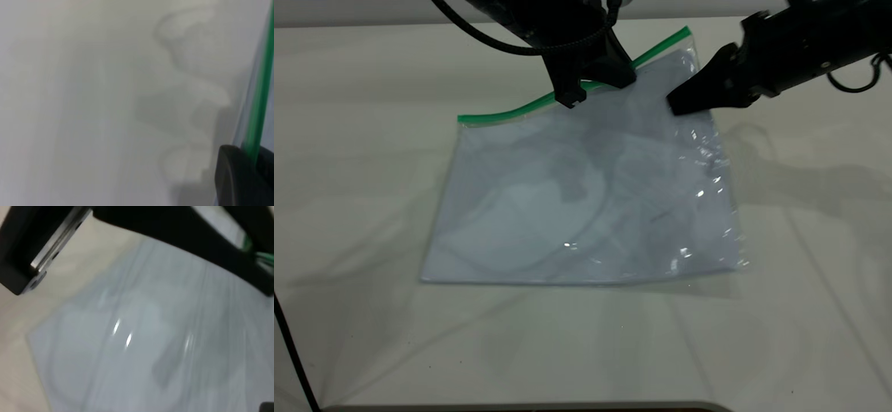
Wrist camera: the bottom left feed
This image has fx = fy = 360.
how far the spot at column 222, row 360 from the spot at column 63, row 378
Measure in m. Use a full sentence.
As the crow flies, the spot at column 222, row 360 to the spot at column 63, row 378 is 0.134 meters.
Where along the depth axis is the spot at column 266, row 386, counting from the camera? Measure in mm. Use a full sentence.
In camera coordinates, the spot at column 266, row 386 has a depth of 207 millimeters.
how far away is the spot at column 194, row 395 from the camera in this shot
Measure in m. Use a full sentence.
From the viewpoint of this photo, the spot at column 194, row 395 is 0.226 meters away.
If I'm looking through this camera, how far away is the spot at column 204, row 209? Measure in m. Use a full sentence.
The distance from the camera to the spot at column 204, row 209 is 0.305 meters.
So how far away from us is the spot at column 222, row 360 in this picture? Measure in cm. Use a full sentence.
Along the camera's viewing axis, the spot at column 222, row 360 is 22.6 centimeters out.
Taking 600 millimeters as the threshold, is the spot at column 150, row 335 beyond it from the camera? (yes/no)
No
